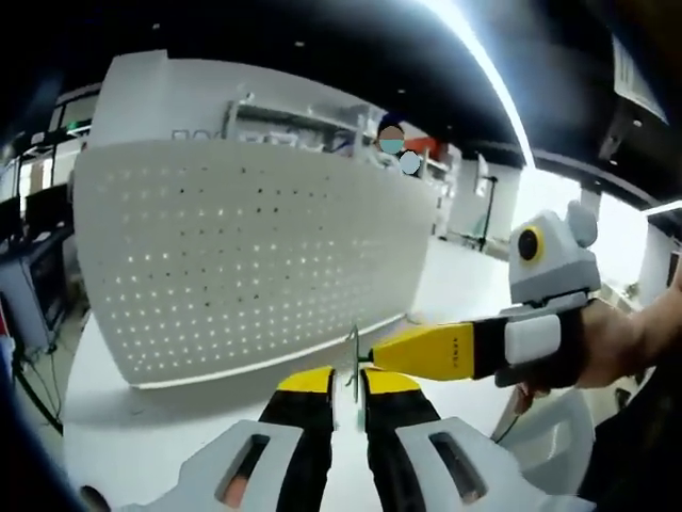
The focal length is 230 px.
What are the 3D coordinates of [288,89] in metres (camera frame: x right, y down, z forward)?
(-0.721, -2.181, 2.201)

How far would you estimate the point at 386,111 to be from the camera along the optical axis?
3.128m

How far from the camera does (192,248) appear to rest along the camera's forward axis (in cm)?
23.8

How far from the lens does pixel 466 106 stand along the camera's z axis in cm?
254.8

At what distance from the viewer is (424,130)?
12.096 ft

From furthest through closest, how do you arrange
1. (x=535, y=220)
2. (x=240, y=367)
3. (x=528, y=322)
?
(x=240, y=367)
(x=535, y=220)
(x=528, y=322)

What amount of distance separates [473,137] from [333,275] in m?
4.750

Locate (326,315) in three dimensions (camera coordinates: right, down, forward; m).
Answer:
(-0.036, 0.104, 0.429)

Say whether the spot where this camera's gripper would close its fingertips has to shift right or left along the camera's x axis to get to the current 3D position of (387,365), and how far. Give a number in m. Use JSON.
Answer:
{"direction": "right", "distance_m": 0.023}

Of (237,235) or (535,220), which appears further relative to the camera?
(237,235)

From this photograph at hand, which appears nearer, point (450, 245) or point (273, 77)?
point (450, 245)

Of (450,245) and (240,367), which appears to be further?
(450,245)

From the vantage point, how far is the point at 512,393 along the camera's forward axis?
13.23 inches

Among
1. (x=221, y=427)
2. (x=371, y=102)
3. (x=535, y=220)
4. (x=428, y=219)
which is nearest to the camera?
(x=535, y=220)

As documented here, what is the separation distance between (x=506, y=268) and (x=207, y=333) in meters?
1.840

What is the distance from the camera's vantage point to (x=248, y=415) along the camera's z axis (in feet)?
0.873

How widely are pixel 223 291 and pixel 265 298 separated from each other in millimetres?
70

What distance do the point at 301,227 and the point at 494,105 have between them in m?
3.783

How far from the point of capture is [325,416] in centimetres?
6.6

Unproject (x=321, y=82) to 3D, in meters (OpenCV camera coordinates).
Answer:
(-0.326, -2.447, 2.391)

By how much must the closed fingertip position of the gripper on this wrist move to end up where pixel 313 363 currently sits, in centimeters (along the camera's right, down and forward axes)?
(-5.8, 14.8, 28.4)

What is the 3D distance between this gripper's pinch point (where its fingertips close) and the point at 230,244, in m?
0.220

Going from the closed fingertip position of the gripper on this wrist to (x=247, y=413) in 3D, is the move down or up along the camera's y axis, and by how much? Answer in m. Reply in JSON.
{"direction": "down", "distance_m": 0.184}

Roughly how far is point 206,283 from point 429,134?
4788 millimetres

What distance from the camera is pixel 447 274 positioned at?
104.9cm

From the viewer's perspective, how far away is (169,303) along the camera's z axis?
235 millimetres

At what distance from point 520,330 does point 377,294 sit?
0.432 metres
